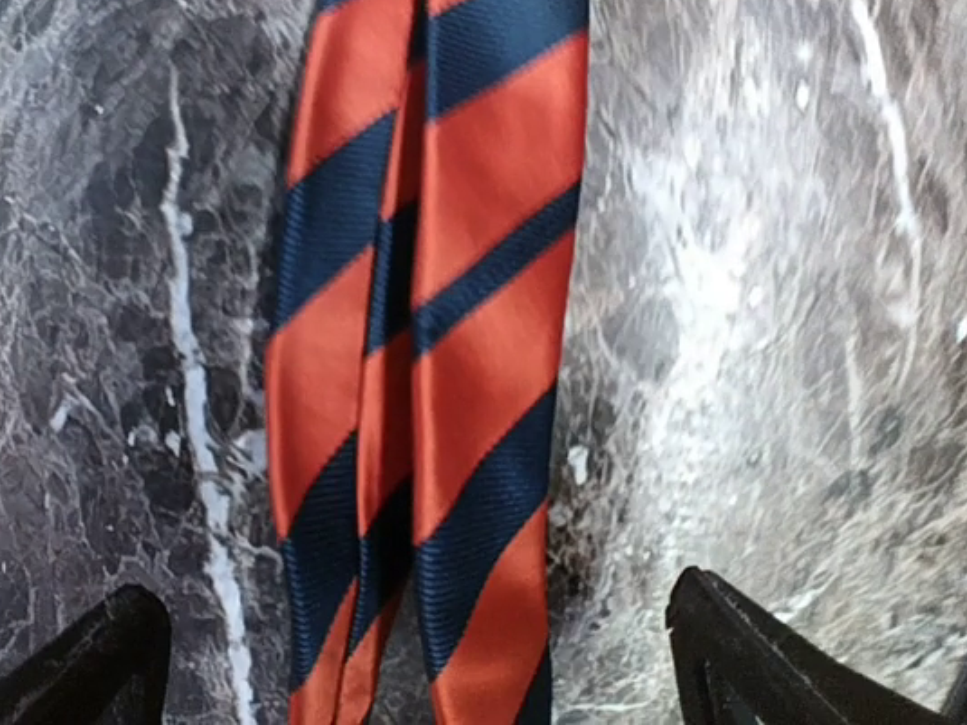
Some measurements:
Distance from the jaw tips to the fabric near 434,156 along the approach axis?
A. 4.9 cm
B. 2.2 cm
A
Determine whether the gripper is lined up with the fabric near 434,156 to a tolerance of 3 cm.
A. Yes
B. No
B
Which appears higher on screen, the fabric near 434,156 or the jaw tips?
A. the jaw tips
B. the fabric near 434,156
B
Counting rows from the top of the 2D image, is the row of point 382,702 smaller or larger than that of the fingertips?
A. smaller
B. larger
B
